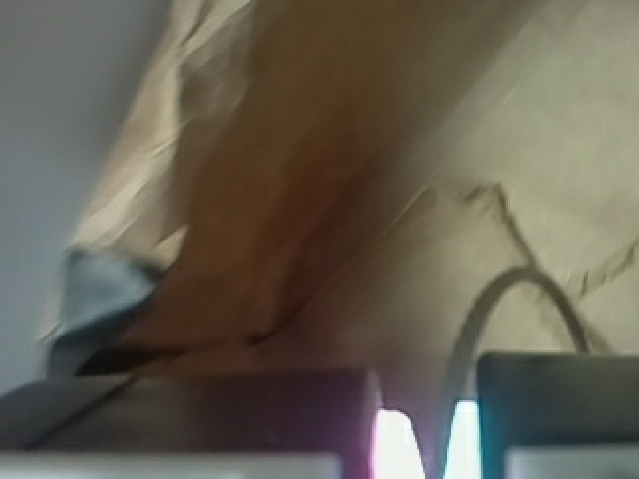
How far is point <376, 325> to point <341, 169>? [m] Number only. 0.056
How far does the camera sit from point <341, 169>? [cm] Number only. 22.6
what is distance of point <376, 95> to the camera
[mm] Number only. 212
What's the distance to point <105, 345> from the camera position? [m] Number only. 0.146
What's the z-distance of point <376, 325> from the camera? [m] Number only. 0.230
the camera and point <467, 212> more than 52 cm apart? no
